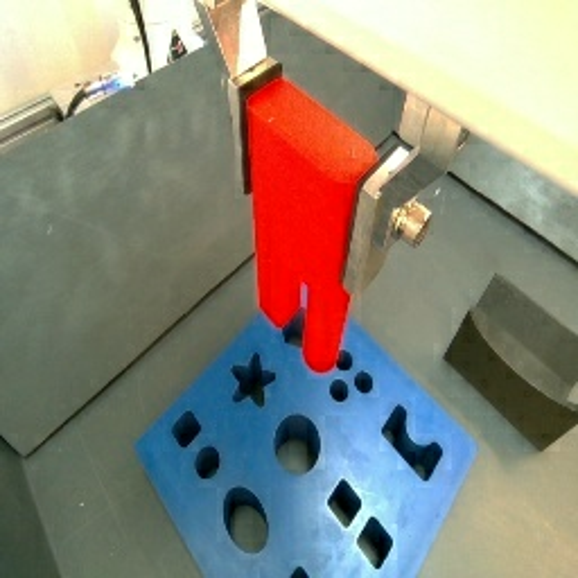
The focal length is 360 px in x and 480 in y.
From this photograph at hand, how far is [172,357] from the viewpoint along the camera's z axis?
1.381ft

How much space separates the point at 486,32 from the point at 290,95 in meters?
0.082

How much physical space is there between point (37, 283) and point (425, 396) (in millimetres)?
400

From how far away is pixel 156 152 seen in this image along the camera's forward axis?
0.413m

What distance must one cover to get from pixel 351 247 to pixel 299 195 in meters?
0.024

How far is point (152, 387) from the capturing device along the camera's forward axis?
40.3cm

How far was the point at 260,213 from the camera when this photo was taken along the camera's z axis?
0.158 m

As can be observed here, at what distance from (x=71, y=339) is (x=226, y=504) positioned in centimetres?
21.6

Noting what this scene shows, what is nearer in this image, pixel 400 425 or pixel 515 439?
pixel 400 425

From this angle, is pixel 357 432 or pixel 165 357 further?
pixel 165 357

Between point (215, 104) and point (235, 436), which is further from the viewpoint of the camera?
point (215, 104)

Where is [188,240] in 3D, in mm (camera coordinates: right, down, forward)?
(-116, -48, 439)

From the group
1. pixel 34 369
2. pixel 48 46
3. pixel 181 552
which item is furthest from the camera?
pixel 48 46

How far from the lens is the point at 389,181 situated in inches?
4.27

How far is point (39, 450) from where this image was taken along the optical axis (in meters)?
0.370

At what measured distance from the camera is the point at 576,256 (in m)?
0.485

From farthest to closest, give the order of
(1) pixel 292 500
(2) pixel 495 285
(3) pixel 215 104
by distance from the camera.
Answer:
(3) pixel 215 104, (2) pixel 495 285, (1) pixel 292 500

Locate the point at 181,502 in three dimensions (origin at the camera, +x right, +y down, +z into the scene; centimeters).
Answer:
(-8.6, 13.5, 30.0)

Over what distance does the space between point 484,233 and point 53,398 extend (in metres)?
0.577

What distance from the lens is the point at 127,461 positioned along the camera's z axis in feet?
1.194

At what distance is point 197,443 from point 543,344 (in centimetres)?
35.8

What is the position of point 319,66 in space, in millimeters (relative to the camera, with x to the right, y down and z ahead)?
(57, -257, 536)

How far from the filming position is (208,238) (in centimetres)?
45.3
